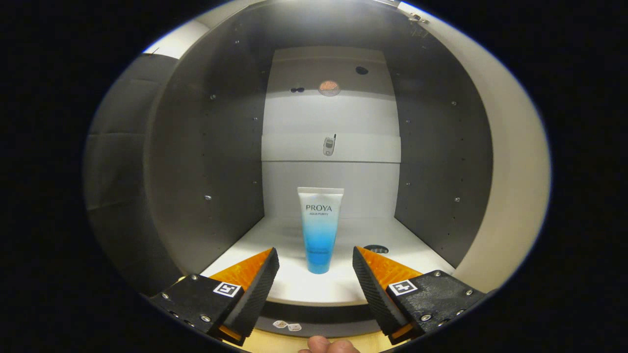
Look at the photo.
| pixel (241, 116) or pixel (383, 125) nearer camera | pixel (241, 116) |
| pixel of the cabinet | (205, 147) |
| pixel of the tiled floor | can't see any tiled floor |
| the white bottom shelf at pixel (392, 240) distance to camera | 26.6 cm |
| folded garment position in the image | folded garment not visible |
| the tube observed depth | 15.3 cm |
